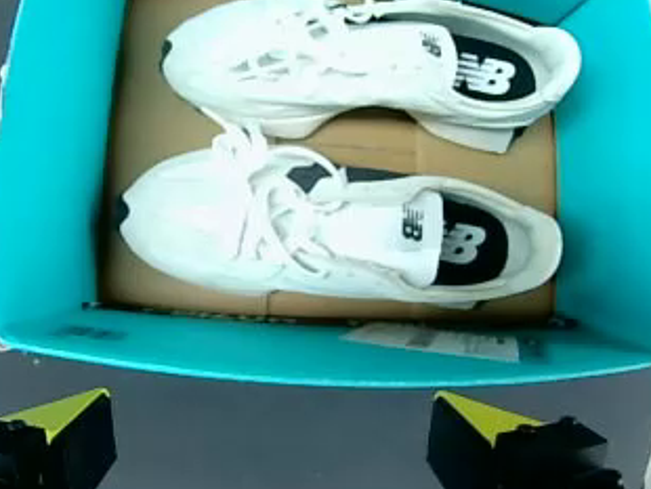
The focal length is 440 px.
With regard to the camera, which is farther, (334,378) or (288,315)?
(288,315)

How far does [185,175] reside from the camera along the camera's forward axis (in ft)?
0.892

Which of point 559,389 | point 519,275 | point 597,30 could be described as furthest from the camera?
point 559,389

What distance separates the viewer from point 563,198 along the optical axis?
35.7cm

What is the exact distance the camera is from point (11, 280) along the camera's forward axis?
0.620ft

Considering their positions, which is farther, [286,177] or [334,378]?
[286,177]

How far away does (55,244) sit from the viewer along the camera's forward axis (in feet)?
0.785

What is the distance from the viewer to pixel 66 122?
24.1 cm

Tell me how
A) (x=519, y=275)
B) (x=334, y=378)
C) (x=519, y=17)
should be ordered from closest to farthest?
(x=334, y=378)
(x=519, y=275)
(x=519, y=17)

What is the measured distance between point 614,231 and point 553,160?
0.102m

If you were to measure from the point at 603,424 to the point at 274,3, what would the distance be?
1.697ft

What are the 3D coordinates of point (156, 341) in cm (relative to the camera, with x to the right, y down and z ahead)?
(-9.1, 5.3, 22.5)

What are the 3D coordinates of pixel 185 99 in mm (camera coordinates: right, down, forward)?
(-100, -106, 301)

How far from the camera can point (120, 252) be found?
32.1cm

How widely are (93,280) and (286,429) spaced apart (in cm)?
19.8

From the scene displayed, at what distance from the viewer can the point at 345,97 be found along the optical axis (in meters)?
0.272

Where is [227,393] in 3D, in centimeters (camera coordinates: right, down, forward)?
(-7.8, 12.2, 34.3)

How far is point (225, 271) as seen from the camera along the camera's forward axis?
0.874 feet

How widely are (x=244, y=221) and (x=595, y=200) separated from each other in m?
0.274

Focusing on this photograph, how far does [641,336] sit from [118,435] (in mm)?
421

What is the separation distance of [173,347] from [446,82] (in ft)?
0.726

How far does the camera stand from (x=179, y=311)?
327 millimetres

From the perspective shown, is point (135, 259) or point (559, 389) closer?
point (135, 259)
